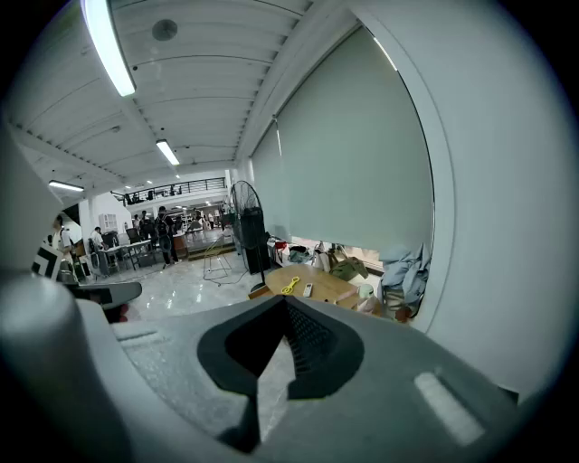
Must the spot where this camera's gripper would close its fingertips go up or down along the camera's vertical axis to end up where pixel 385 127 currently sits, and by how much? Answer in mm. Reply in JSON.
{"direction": "up", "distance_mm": 748}

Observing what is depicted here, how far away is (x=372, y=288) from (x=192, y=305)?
207.2 cm

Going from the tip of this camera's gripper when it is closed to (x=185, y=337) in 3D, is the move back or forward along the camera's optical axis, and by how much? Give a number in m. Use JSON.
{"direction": "back", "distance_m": 0.062}

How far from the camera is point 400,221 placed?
0.789 metres

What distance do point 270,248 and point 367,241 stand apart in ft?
5.903

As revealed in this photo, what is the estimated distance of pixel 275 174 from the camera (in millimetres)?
2238

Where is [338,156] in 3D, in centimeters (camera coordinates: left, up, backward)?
(-46.6, 63.9, -110.4)

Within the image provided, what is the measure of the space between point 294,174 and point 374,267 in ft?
4.746

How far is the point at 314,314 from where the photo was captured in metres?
0.077

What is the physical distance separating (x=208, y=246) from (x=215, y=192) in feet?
7.960

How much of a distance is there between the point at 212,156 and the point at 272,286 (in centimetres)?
402.8

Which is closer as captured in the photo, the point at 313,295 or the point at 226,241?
the point at 313,295

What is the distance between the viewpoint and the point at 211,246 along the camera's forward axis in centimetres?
366.6

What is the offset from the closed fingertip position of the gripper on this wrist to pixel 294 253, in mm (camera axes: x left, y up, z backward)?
(-102, -282, -1622)

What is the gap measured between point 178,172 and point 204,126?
2.105m

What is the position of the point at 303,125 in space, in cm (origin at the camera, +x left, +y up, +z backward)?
(-19.2, 119.8, -136.7)

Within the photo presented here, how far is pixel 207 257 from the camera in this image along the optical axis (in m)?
3.468

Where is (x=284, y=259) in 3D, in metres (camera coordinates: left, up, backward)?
(0.040, -0.484, -2.056)

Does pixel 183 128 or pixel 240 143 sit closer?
pixel 183 128

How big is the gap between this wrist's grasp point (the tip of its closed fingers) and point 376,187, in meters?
1.090

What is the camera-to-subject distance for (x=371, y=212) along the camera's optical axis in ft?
3.195

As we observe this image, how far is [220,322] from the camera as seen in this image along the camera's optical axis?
0.207ft

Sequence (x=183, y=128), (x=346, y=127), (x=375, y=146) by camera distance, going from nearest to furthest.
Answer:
(x=375, y=146) < (x=346, y=127) < (x=183, y=128)

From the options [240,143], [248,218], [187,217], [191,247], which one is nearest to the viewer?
[248,218]

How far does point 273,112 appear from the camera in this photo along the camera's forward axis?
1738 millimetres

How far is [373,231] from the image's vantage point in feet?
3.256
